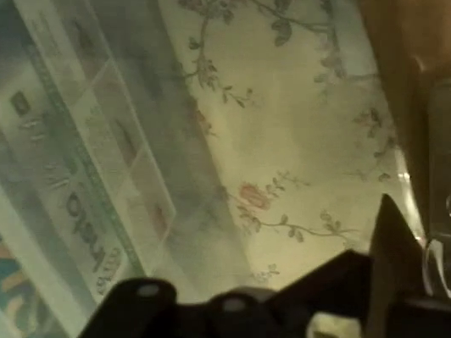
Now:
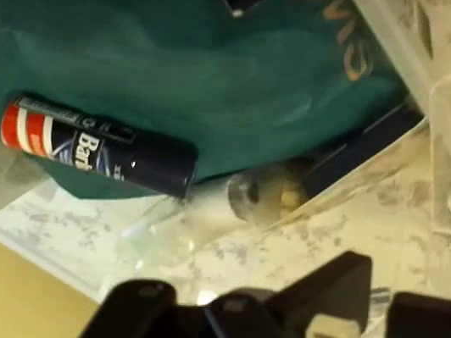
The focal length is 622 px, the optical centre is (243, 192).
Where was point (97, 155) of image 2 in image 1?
out of view
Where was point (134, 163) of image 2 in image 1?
out of view
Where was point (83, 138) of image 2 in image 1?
out of view
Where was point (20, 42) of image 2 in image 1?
out of view
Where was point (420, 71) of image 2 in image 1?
out of view
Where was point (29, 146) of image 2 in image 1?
out of view
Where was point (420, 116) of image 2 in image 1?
out of view
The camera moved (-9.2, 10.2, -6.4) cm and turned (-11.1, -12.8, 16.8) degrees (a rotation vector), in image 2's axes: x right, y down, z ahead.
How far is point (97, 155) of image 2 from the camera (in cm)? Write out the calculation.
Same point in image 1: out of view, so can't triangulate
Depth by eye ~ 39.7 cm
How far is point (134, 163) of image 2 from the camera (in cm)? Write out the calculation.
Same point in image 1: out of view, so can't triangulate
Depth by eye ~ 39.8 cm
